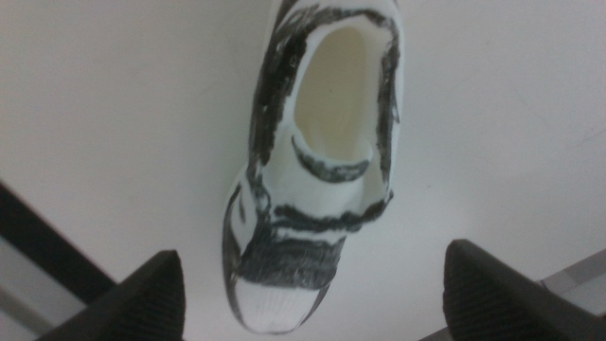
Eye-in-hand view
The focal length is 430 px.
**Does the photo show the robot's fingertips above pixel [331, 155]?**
No.

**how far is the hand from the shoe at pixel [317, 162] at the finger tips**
Something like 3.3cm.

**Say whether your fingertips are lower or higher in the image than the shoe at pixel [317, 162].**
The fingertips are lower in the image.

